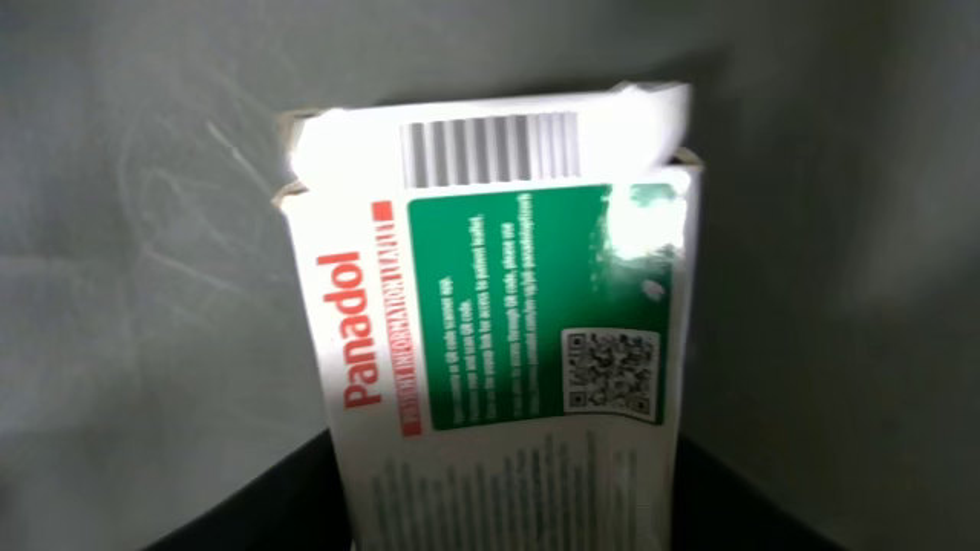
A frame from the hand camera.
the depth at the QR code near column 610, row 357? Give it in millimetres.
Depth: 70 mm.
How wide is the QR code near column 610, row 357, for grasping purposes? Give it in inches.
Roughly 0.5 in.
